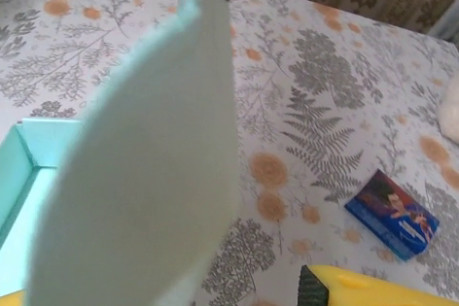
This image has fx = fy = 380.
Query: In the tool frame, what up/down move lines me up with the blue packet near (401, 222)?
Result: down by 139 millimeters
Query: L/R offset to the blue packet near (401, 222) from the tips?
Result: right by 180 millimeters
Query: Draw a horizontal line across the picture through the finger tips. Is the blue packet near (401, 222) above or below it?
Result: above
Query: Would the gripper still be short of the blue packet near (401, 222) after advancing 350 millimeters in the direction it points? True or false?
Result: false
